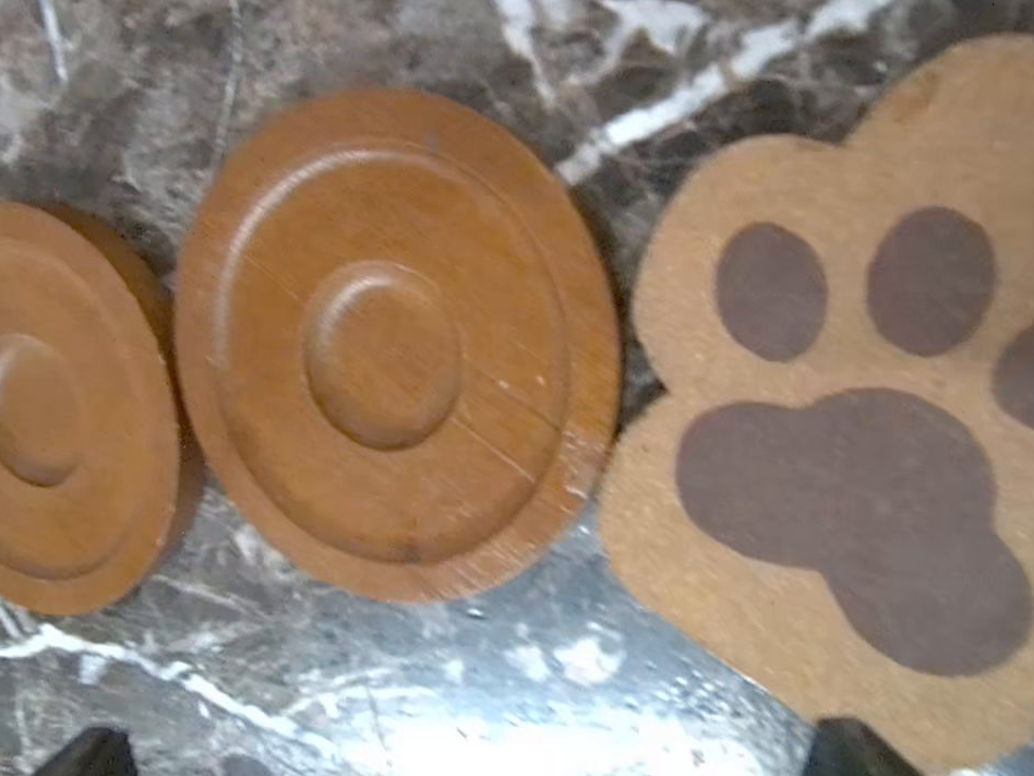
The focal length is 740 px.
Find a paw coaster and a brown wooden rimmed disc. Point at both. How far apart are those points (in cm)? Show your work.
Paw coaster: at (978, 457), depth ≈ 13.2 cm
Brown wooden rimmed disc: at (397, 326), depth ≈ 16.4 cm
Difference across the image ≈ 11.0 cm
Depth difference = 16.4 - 13.2 = 3.2 cm
Distance = √(difference across the image² + depth difference²) = √(11.0² + 3.2²) = 11.5 cm
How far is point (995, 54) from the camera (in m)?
0.123
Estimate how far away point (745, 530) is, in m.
0.147
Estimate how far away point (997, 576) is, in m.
0.134
